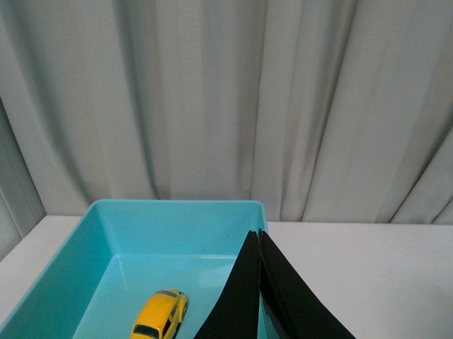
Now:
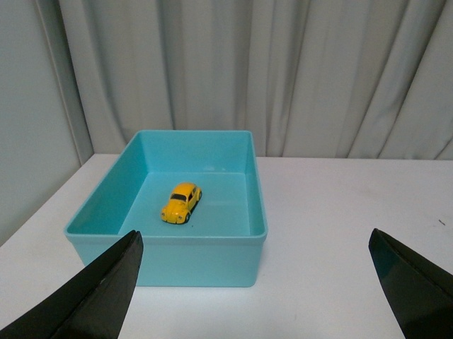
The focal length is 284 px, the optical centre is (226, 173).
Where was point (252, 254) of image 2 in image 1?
hidden
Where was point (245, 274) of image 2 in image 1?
hidden
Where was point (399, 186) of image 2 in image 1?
hidden
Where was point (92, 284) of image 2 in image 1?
on the gripper
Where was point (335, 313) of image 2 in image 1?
out of view
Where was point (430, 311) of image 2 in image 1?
on the gripper
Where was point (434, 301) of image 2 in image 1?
on the gripper
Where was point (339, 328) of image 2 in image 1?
out of view
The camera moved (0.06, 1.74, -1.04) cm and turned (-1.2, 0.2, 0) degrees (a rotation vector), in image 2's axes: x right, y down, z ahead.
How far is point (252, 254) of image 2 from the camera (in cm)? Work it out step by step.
Same point in image 1: hidden, so can't triangulate
Estimated depth ≈ 33.0 cm
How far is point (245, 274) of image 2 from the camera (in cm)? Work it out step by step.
Same point in image 1: hidden, so can't triangulate
Estimated depth ≈ 36.0 cm
